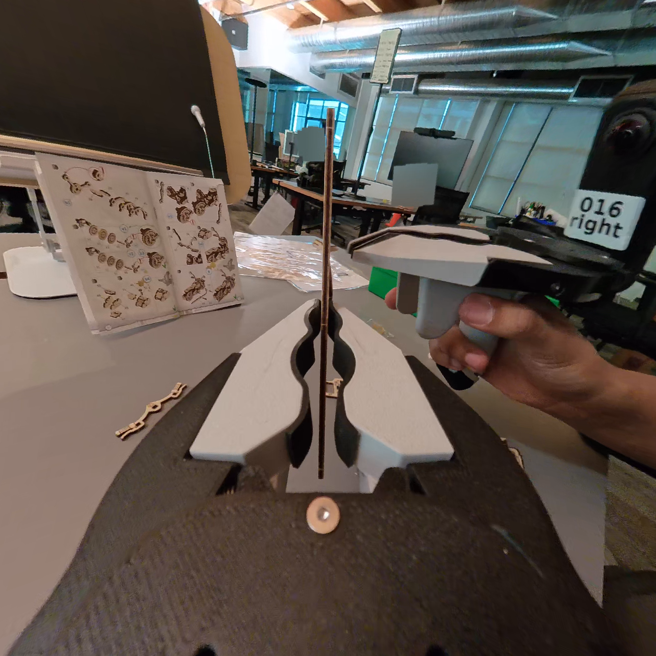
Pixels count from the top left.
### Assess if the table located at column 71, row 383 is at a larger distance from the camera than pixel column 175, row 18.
no

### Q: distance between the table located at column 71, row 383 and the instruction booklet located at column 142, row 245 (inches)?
6.1 inches

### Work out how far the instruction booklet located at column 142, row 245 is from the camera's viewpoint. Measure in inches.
11.9 inches

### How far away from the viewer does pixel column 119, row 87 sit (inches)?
11.6 inches

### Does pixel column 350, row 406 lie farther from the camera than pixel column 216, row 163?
no

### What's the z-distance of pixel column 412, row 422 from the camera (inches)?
2.8 inches

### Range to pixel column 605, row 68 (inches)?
152.4 inches

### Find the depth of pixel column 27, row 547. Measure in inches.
5.5 inches

